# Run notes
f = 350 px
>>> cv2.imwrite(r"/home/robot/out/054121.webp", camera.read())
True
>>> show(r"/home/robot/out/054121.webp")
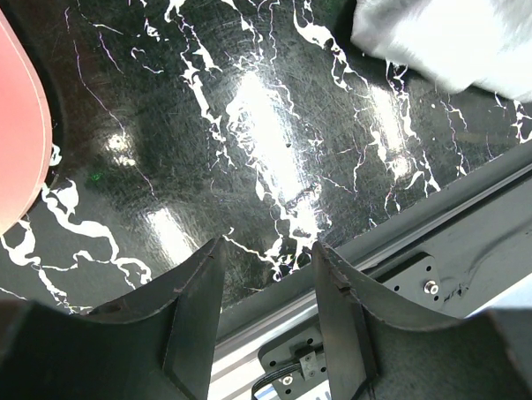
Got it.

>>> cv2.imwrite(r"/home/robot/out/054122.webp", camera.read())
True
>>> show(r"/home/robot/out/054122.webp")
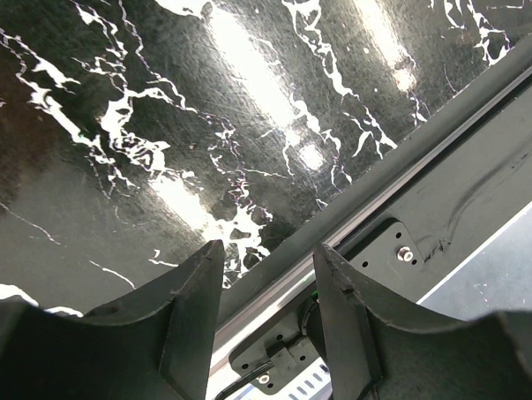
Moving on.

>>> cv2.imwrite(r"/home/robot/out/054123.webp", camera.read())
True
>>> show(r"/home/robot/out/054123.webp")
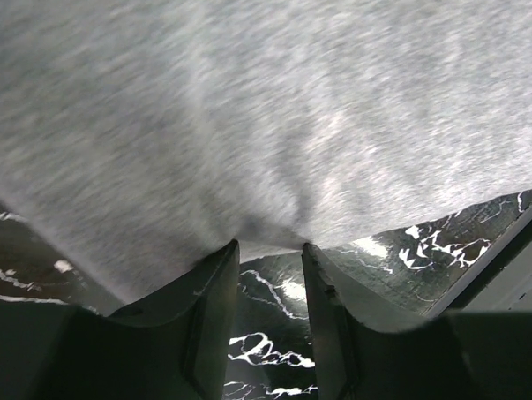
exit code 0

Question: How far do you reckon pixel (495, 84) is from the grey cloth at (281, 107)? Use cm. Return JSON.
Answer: {"answer_cm": 8}

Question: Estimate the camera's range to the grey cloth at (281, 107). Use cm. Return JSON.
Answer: {"answer_cm": 11}

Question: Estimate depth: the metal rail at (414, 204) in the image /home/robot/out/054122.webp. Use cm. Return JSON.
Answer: {"answer_cm": 31}

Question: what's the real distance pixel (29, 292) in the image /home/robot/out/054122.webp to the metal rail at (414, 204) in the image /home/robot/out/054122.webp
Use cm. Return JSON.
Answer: {"answer_cm": 31}

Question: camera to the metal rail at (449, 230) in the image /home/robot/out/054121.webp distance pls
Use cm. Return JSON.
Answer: {"answer_cm": 35}

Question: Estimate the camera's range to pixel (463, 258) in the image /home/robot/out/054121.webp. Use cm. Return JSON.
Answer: {"answer_cm": 36}

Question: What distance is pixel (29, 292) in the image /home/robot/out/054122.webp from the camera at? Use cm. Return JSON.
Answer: {"answer_cm": 23}

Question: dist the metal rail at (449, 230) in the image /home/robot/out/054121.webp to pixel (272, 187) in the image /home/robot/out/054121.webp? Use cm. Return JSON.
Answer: {"answer_cm": 20}

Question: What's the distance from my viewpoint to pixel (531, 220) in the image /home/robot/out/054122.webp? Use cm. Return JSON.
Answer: {"answer_cm": 37}

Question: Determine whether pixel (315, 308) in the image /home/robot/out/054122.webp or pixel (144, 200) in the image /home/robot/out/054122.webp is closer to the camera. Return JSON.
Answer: {"answer": "pixel (144, 200) in the image /home/robot/out/054122.webp"}

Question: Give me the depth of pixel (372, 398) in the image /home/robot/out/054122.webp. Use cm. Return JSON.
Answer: {"answer_cm": 7}

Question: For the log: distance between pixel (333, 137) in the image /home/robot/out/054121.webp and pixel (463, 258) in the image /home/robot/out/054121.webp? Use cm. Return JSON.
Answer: {"answer_cm": 21}

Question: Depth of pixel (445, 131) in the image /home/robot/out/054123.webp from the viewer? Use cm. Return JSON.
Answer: {"answer_cm": 12}

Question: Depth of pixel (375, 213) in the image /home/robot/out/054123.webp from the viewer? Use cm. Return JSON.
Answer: {"answer_cm": 14}

